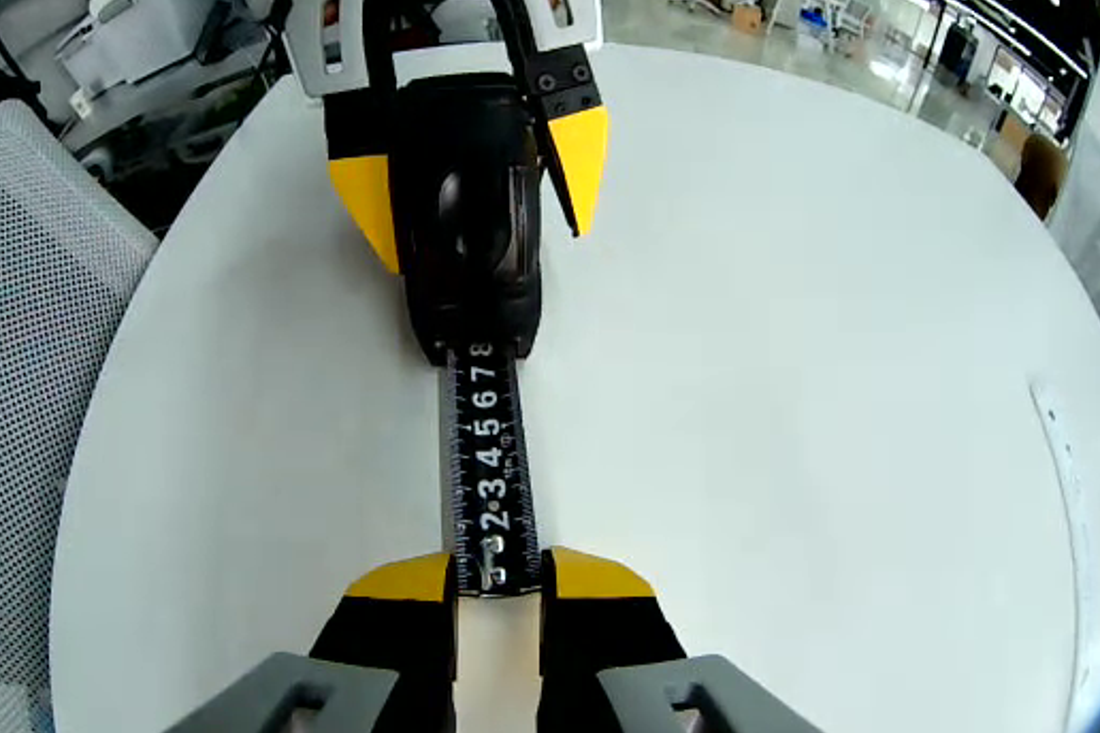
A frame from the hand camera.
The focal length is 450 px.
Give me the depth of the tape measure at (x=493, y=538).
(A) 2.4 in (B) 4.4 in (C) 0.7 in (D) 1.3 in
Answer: B
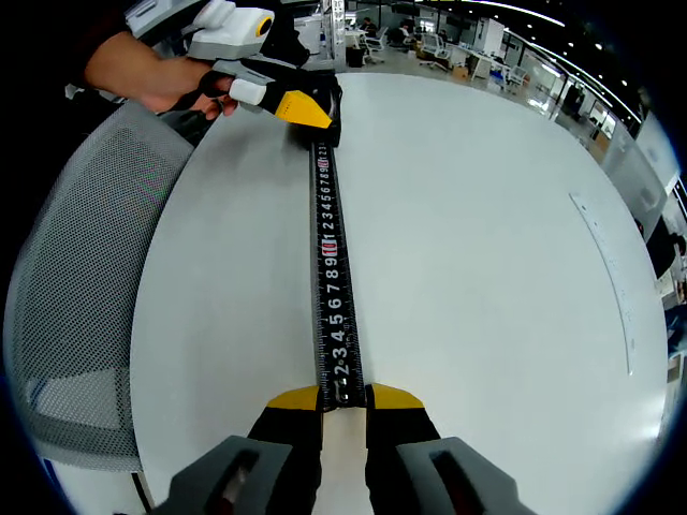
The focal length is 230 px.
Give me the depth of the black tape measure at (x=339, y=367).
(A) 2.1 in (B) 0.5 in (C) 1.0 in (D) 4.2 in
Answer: D
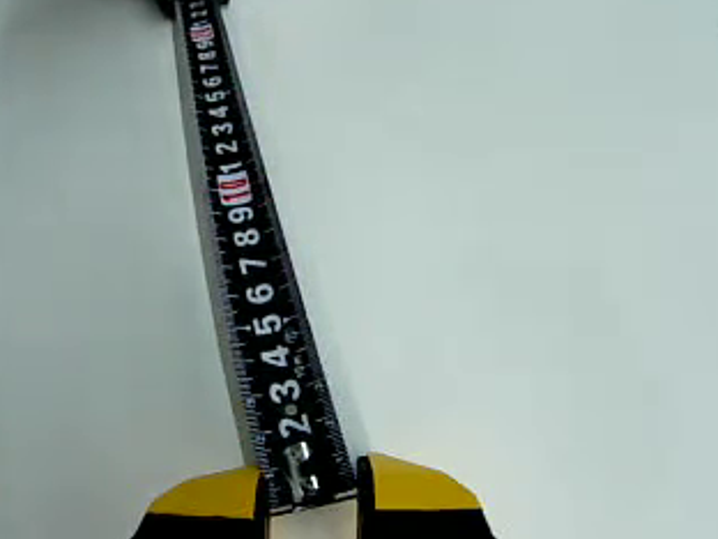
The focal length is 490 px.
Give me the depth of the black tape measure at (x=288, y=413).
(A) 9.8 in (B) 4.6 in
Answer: B
